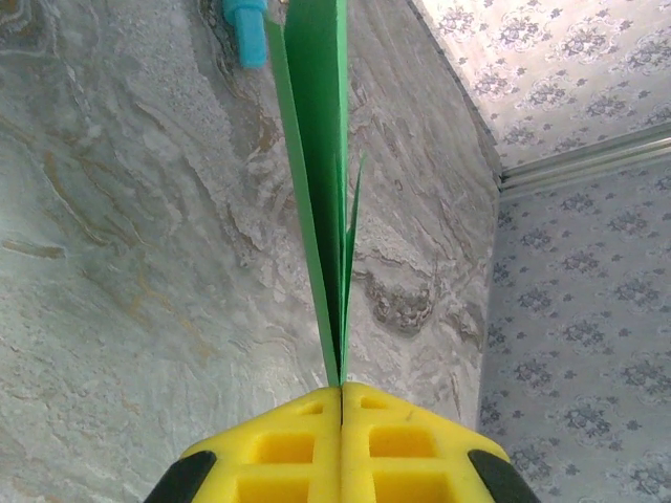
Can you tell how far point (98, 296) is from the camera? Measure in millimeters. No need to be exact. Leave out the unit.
210
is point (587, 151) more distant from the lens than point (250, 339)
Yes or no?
Yes.
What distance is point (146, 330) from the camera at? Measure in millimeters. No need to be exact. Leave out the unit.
225
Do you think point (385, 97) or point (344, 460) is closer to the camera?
point (344, 460)
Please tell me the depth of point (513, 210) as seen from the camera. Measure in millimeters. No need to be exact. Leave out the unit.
740
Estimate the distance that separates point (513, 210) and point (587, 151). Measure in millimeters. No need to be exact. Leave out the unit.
149
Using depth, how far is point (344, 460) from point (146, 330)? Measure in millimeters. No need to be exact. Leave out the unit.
195
